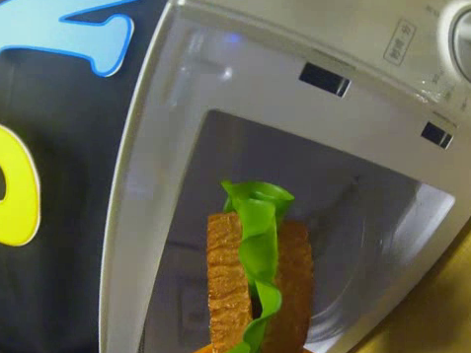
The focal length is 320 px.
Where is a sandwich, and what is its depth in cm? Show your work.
Pixel: (259, 241)
Endpoints: (209, 307), (311, 309)
Apparent span = √((311 - 209)² + (309 - 307)²) = 102 px
True span ≈ 3.7 cm
Depth = focal length · true span / apparent span = 320 · 3.7 / 102 = 11.6 cm
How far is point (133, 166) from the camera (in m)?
0.12
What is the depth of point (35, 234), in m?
0.51
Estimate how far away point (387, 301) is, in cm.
25.6
